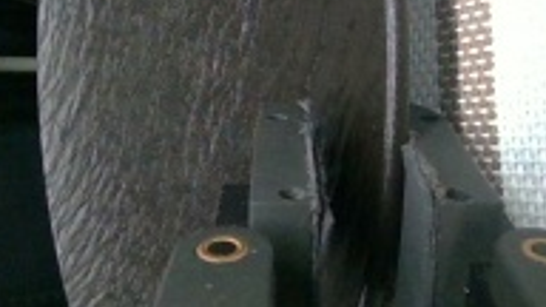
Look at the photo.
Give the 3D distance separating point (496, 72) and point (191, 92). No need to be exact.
Approximately 4 inches.
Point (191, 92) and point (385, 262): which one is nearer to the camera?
That would be point (385, 262).
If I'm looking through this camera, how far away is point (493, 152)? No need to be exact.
Looks like 4 inches.
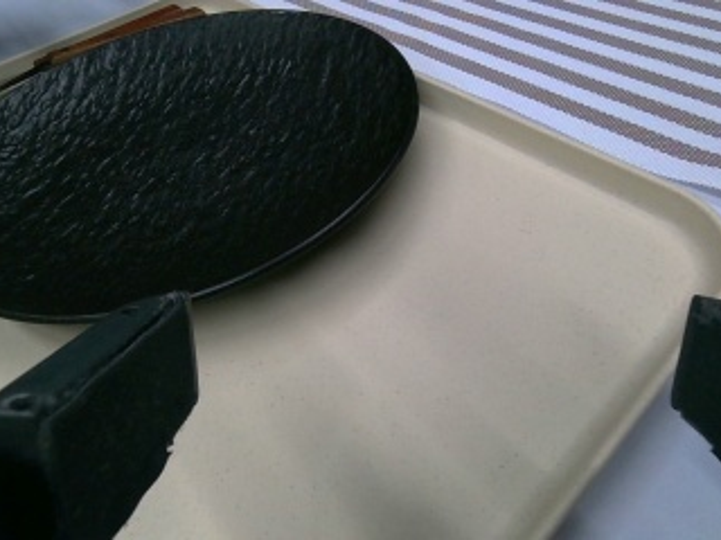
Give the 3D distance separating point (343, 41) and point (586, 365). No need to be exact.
Approximately 8 inches.
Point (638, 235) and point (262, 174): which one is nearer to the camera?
That would be point (638, 235).
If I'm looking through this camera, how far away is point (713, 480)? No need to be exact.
Looks like 5 inches.
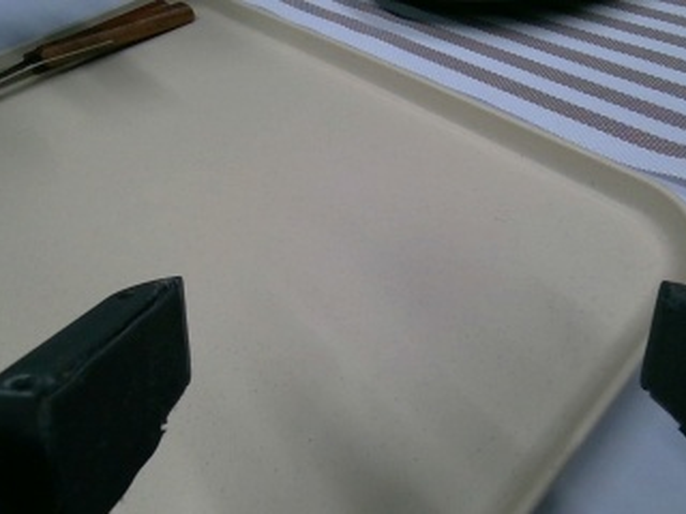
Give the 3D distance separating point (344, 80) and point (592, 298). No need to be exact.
Approximately 7 inches.
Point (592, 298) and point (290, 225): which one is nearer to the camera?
That would be point (592, 298).
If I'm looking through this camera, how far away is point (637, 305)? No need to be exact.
Looks like 6 inches.
